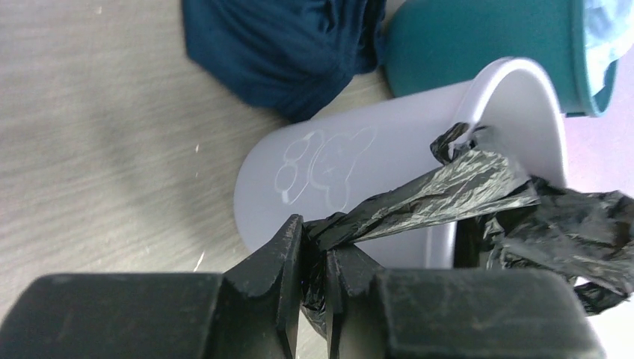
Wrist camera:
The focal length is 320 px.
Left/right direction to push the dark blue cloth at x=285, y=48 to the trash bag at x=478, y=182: right.
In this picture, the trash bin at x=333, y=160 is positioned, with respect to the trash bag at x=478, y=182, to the left.
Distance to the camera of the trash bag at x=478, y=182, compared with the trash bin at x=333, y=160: closer.
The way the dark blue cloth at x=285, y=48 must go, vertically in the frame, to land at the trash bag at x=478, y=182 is down.
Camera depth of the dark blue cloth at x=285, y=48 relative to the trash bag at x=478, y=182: farther.
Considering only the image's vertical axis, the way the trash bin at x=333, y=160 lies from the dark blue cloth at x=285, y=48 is down.
